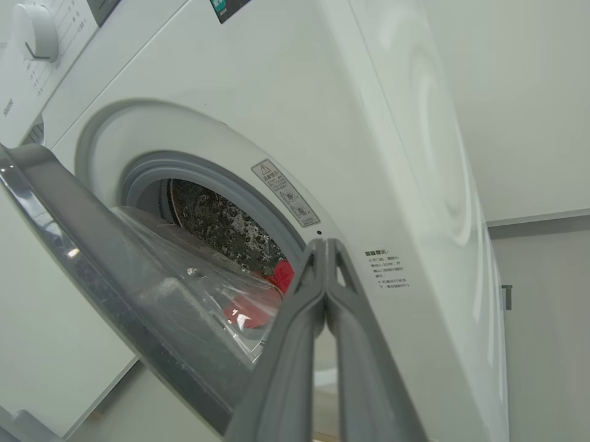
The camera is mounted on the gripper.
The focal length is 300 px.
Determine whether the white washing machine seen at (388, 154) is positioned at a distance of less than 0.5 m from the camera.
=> yep
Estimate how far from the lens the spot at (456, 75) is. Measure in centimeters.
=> 64.8 cm from the camera.
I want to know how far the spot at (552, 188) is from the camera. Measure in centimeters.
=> Around 64.4 cm.
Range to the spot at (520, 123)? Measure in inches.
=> Looks like 24.6 in.
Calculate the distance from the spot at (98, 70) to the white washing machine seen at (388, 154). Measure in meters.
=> About 0.294 m, straight-line.
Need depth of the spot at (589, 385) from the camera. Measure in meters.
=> Maybe 0.442 m.
